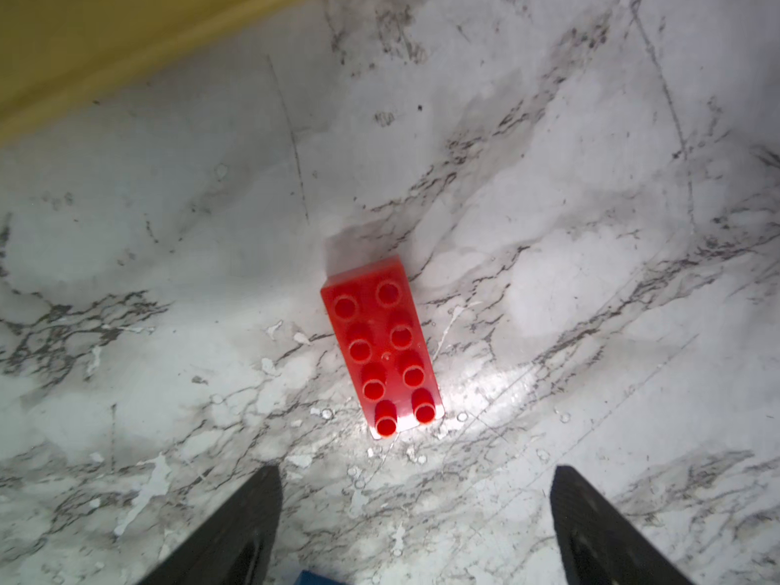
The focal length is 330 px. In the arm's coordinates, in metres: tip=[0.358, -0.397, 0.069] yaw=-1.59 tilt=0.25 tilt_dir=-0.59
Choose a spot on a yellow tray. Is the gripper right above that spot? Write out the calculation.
Yellow tray: pixel (25, 53)
Going straight down, the gripper lands at: (399, 411)
Error right in the image ≈ -0.111 m
Error up in the image ≈ 0.114 m
Image right, in the arm's axes = (cos(yaw), sin(yaw)) = (cos(-1.59), sin(-1.59)) = (-0.019, -1.000)
Image up, in the arm's axes = (-sin(yaw), cos(yaw)) = (1.000, -0.019)
Move = error right × image right + error up × image up = -0.111 × (-0.019, -1.000) + 0.114 × (1.000, -0.019) = (0.116, 0.109) m
Target = tip + move = (0.358, -0.397) + (0.116, 0.109) = (0.474, -0.288) m
Length of the move = √(0.116² + 0.109²) = 0.159 m
Lined up (within 0.02 m)? 0.159 ≥ 0.02, so no
